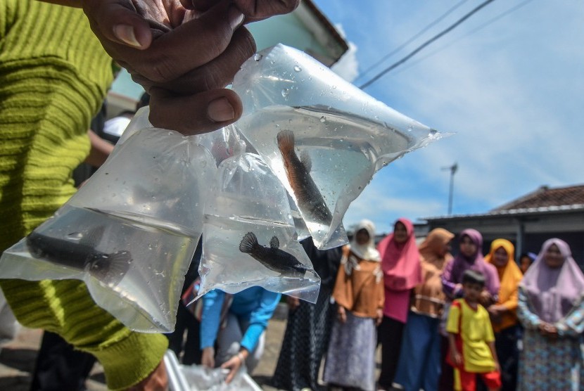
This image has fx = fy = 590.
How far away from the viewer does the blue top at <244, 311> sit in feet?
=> 11.9
